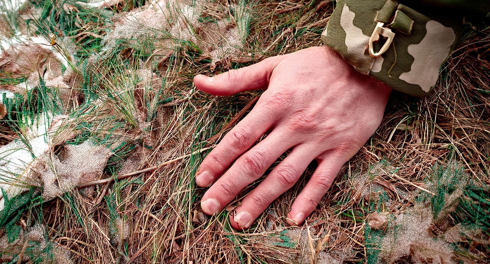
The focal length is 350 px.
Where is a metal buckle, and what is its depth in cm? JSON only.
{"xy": [376, 38], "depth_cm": 41.4}
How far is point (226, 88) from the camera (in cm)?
47.1
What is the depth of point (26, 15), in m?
0.575
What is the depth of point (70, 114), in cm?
49.8
